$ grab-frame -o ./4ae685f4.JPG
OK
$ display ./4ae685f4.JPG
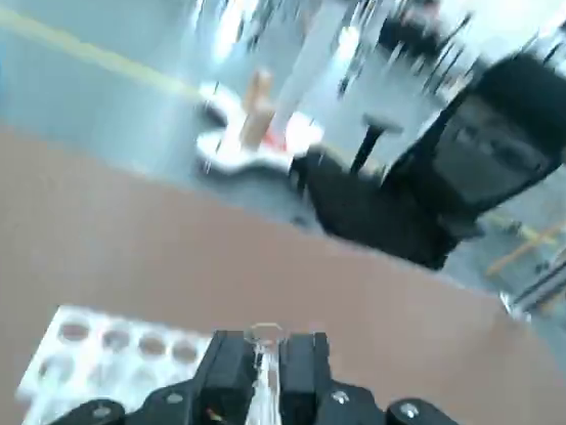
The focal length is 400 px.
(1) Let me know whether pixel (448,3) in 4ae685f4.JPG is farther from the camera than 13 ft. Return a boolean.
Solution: True
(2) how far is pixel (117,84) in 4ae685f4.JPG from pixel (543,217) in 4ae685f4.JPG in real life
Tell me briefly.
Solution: I'd say 10 ft.
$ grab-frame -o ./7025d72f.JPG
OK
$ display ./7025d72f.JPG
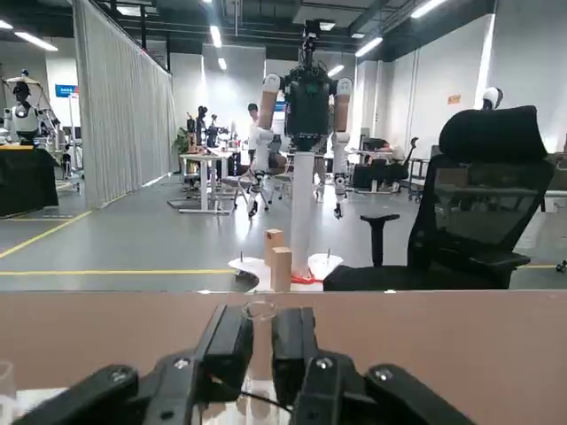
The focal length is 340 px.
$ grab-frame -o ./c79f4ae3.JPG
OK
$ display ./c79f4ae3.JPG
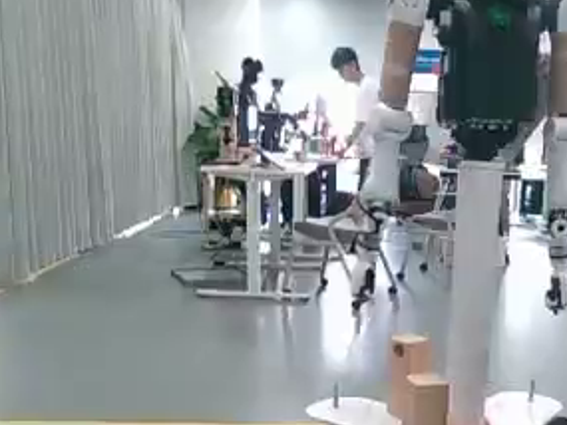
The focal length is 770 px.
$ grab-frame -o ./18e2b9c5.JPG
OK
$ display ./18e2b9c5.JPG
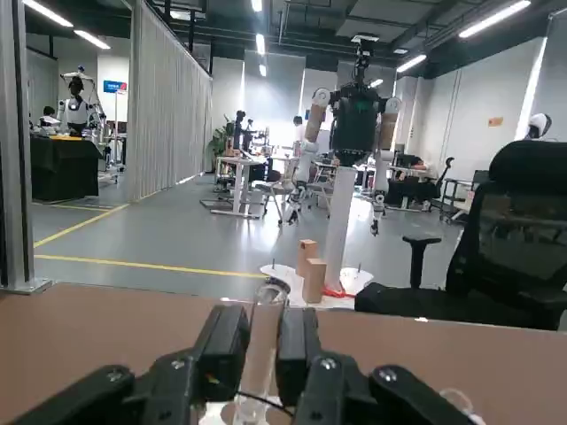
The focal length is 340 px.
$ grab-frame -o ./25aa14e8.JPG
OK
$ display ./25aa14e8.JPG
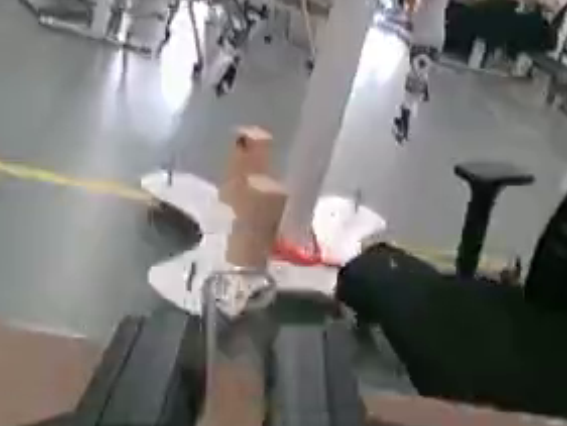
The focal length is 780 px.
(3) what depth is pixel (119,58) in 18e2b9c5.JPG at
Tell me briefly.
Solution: Pixel (119,58) in 18e2b9c5.JPG sits about 21 ft away.
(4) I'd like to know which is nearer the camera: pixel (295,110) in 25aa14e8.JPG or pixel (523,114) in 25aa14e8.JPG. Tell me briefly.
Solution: Pixel (295,110) in 25aa14e8.JPG is nearer.
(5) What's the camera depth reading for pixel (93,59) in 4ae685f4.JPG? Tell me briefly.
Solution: 8 ft, roughly.
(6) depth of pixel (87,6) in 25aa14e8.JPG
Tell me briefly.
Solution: Its depth is about 16 ft.
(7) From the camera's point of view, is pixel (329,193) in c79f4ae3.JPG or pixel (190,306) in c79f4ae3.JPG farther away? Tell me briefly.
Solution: Pixel (329,193) in c79f4ae3.JPG sits farther back.
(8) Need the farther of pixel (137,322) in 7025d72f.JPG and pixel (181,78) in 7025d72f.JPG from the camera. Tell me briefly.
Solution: Pixel (181,78) in 7025d72f.JPG, it's more distant.
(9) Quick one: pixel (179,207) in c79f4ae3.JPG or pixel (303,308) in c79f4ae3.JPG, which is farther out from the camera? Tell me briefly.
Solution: That would be pixel (179,207) in c79f4ae3.JPG.
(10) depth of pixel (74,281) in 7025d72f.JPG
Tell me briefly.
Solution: It's about 8 ft away.
